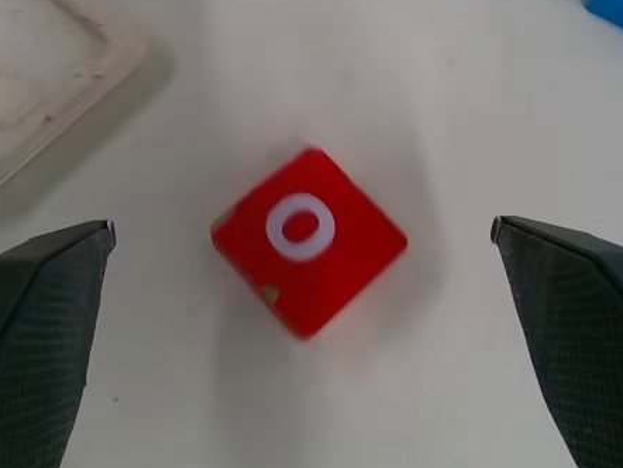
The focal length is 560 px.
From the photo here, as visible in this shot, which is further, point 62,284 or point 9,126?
point 9,126

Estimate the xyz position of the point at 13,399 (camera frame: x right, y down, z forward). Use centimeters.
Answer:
(-3.5, 1.9, 6.4)

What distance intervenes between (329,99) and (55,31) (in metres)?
0.08

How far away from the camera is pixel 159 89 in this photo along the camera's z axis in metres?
0.15

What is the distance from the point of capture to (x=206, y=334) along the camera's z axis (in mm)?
129

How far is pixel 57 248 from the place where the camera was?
0.261 ft

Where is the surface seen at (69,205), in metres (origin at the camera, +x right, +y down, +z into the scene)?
(-0.061, -0.007, 0.138)

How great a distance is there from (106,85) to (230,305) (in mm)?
64

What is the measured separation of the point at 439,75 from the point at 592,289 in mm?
92

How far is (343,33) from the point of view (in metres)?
0.15

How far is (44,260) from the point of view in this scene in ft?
0.24

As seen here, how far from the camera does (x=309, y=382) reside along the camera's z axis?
12.9 cm

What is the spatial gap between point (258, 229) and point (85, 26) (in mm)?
76

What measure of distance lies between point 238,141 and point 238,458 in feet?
0.25

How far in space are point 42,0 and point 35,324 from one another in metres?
0.12

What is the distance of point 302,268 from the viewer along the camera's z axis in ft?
0.41

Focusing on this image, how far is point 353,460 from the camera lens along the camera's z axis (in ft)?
0.41

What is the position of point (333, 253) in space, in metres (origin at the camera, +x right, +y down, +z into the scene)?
(0.005, 0.004, 0.125)

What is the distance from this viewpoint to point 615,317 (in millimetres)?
72

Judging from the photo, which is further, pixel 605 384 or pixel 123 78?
pixel 123 78
